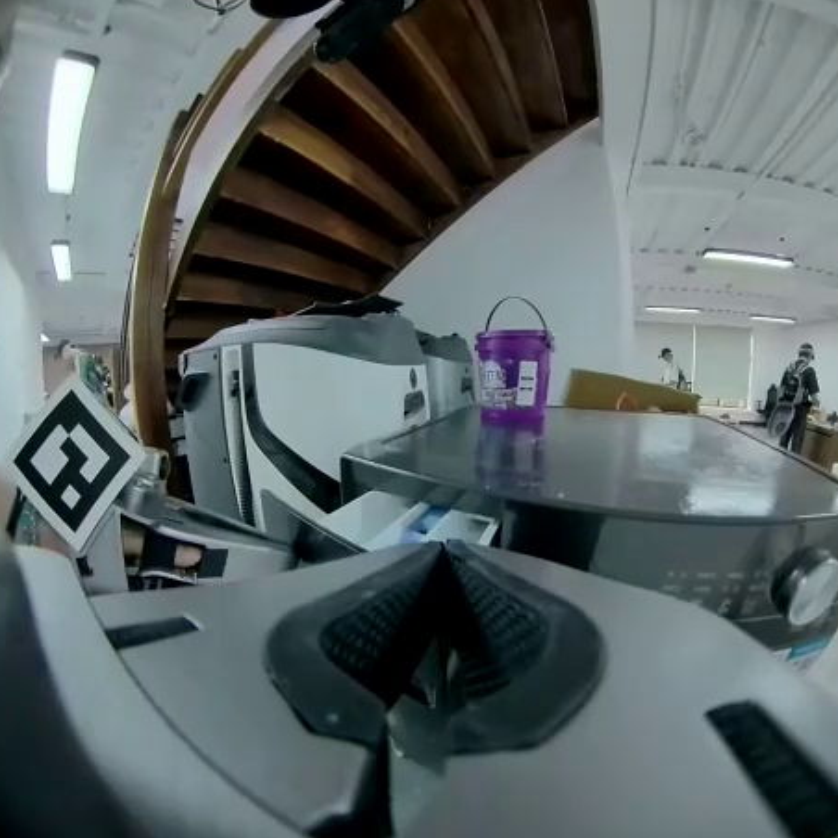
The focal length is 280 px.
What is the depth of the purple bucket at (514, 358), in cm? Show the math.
Actual size: about 14.2 cm
Edge pixels: (478, 358), (550, 364)
Size in the image = sqrt((550 - 478)^2 + (364 - 358)^2) = 72 px
Distance from the camera = focal length * actual size / size in the image = 280 * 14.2 / 72 = 55.2 cm
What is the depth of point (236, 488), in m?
0.56
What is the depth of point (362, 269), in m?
1.75
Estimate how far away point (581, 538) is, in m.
0.20
